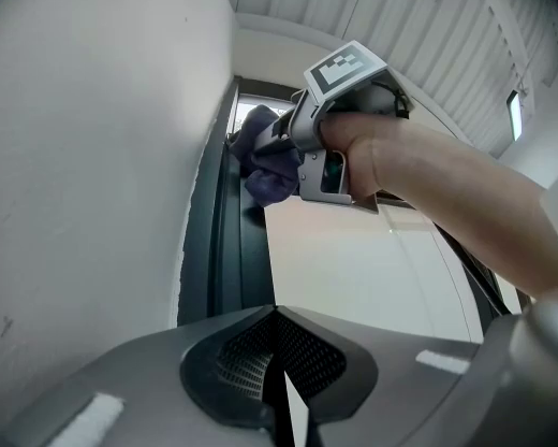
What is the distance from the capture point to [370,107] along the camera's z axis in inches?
4.54

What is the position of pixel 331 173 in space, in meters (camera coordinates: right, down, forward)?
(0.047, -0.045, 0.140)

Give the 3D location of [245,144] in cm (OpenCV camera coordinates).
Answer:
(-4.9, -11.8, 22.6)

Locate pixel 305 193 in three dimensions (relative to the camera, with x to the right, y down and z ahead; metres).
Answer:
(0.025, -0.028, 0.152)

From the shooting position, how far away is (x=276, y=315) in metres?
0.096

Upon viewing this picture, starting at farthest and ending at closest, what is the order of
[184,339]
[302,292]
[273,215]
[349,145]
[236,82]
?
[236,82] → [273,215] → [302,292] → [349,145] → [184,339]

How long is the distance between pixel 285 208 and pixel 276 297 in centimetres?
18.3

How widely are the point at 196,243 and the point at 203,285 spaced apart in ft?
0.150

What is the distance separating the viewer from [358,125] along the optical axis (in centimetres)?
11.6

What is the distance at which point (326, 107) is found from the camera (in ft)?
0.381

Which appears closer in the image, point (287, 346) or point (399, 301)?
point (287, 346)

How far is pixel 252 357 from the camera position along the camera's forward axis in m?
0.076

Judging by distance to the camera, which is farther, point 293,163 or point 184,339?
point 293,163

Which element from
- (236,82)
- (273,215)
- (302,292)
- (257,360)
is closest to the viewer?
(257,360)

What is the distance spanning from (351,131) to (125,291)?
193mm

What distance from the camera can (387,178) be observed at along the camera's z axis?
0.372 feet

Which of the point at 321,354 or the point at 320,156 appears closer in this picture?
the point at 321,354

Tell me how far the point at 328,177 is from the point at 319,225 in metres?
0.213

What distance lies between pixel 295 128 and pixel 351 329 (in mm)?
157

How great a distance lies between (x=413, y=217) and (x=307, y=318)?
608 millimetres

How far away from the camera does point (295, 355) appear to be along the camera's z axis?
79mm

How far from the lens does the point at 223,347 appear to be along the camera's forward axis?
5.7 cm

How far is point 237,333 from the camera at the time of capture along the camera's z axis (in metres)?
0.068
